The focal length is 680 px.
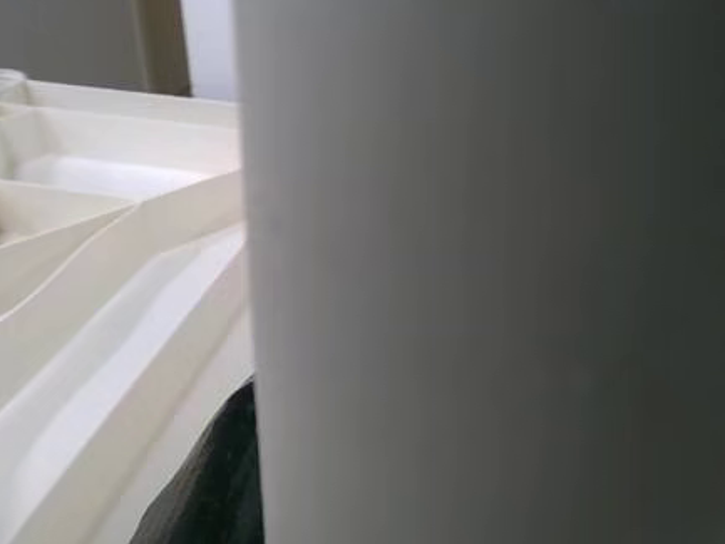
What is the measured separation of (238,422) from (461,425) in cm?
3.5

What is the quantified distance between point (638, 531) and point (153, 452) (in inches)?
7.41

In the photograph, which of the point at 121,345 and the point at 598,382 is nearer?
the point at 598,382

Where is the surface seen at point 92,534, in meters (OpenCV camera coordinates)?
(-0.075, 0.073, 0.189)

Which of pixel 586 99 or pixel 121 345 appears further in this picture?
pixel 121 345

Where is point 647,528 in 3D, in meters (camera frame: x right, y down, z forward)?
(0.024, 0.021, 0.055)

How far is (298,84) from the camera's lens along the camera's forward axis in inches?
2.18

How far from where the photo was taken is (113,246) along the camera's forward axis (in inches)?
13.50

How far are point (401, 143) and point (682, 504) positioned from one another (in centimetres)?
3.7

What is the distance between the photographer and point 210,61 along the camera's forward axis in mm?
526

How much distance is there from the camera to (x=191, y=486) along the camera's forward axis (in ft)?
0.239

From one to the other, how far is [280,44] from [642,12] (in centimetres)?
2.8

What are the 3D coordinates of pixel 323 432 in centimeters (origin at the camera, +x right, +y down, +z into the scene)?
(-0.4, 1.5, 6.2)

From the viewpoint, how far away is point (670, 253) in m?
0.048

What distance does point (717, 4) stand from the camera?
0.141ft

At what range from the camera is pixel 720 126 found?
0.045 metres

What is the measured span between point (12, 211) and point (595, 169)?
0.382 meters

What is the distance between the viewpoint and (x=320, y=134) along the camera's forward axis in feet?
0.180

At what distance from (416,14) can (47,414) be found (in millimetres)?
242

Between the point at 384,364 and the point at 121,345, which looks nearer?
the point at 384,364

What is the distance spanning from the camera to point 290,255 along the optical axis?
6.1 centimetres
